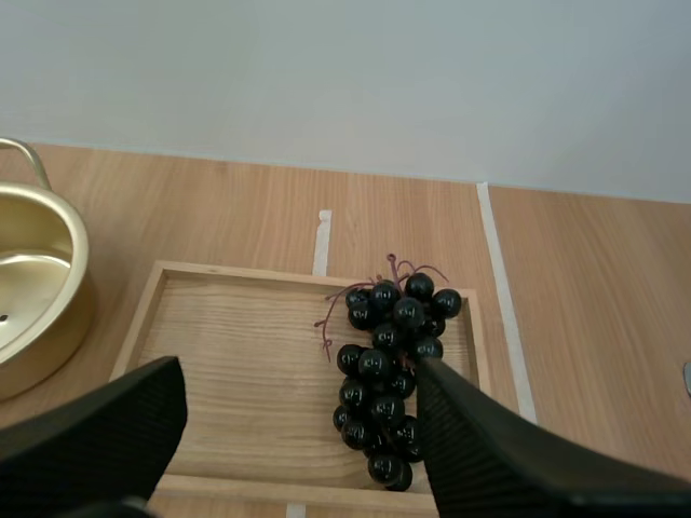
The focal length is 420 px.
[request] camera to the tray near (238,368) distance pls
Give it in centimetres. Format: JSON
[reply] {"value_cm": 30.3}
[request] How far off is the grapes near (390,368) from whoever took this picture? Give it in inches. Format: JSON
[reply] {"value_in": 10.3}
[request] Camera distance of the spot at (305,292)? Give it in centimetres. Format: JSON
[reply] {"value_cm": 34.2}
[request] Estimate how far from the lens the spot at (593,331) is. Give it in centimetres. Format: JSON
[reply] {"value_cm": 35.3}
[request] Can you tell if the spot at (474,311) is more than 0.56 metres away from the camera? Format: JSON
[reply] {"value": false}
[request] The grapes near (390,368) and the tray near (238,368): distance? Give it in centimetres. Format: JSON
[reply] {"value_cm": 11.5}
